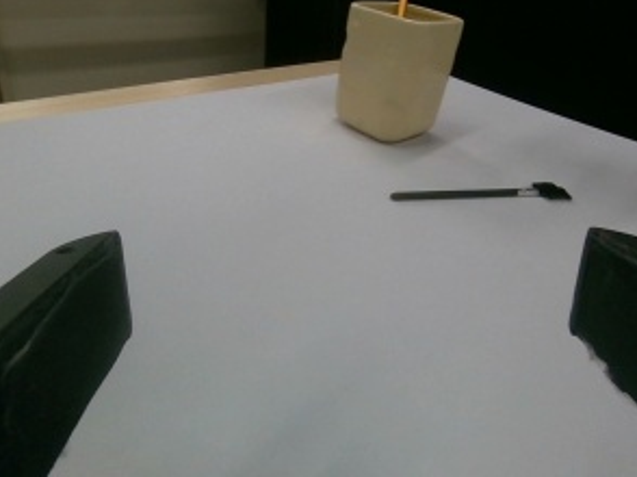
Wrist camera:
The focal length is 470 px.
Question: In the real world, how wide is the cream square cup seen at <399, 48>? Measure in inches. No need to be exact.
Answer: 4

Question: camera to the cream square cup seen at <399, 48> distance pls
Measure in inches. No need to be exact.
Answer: 15

